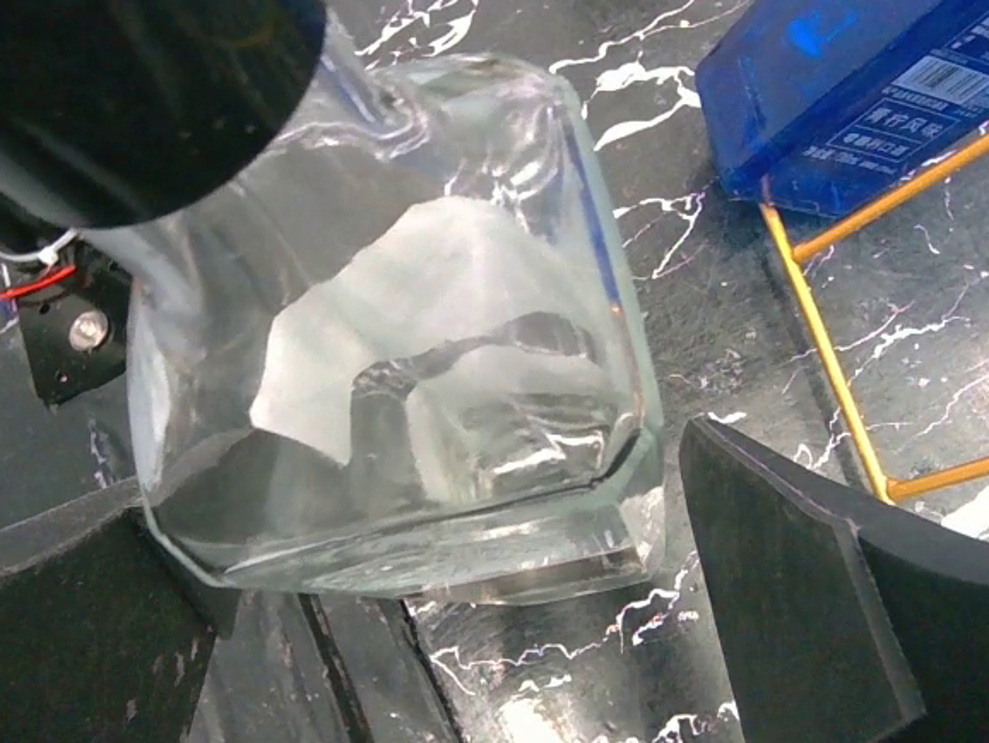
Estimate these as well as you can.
The approach depth from the fingertips to the blue bottle near (923, 16) is about 103 millimetres.
Compared with the jaws, the blue bottle near (923, 16) is off to the right.
